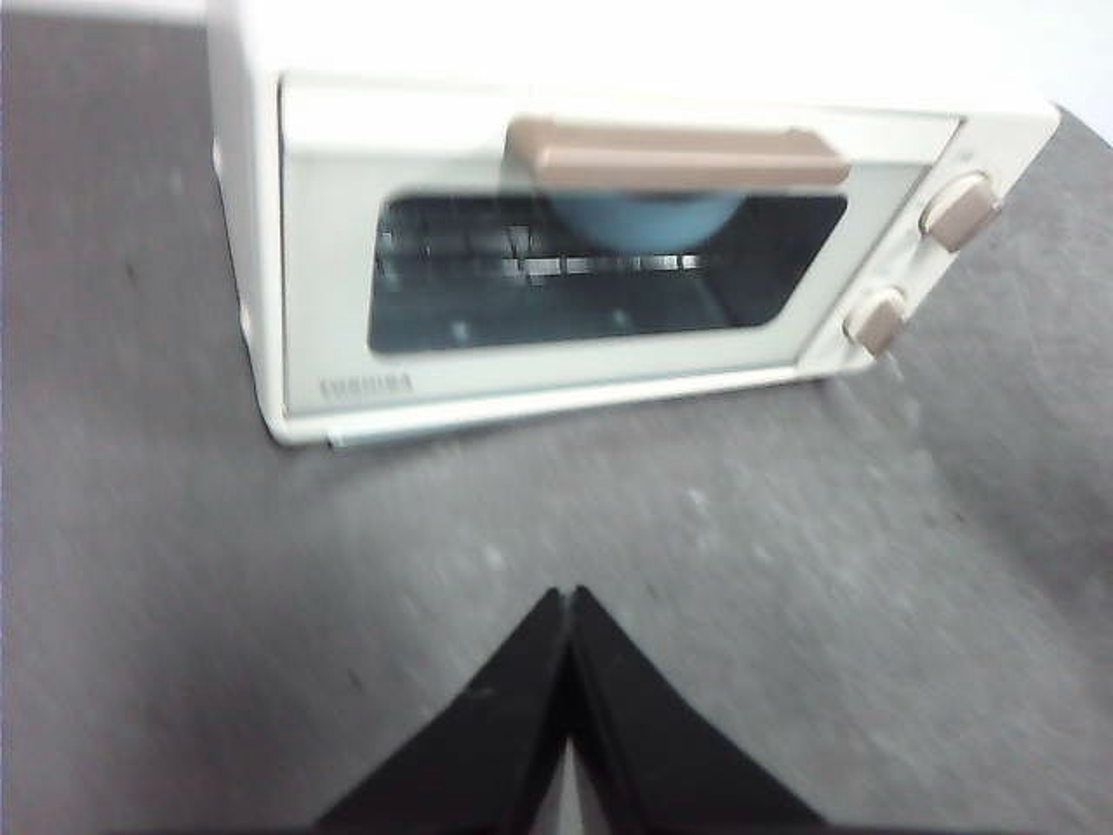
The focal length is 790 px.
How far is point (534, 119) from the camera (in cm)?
27.4
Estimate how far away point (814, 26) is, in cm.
36.2
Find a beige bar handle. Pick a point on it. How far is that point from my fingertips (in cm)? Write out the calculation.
Where the fingertips would meet: at (575, 608), depth ≈ 12.3 cm
Beige bar handle: at (566, 155), depth ≈ 26.5 cm
Forward = object depth - fingertip depth = 26.5 - 12.3 = 14.2 cm
Right of the fingertips ≈ -0.2 cm
Down from the fingertips ≈ -11.8 cm
Straight-line distance = sqrt(forward^2 + right^2 + down^2) = sqrt(14.2^2 + (-0.2)^2 + (-11.8)^2) = 18.5 cm
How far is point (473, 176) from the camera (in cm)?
29.0
